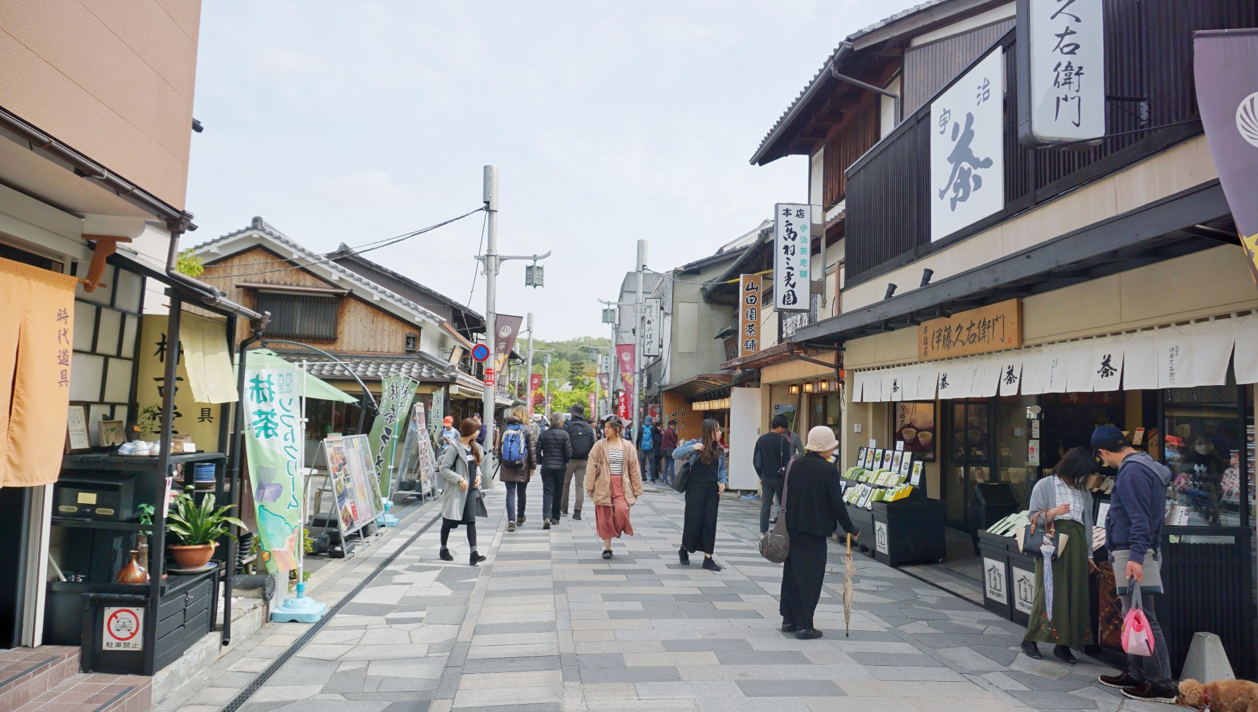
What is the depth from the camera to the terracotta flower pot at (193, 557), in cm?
584.0
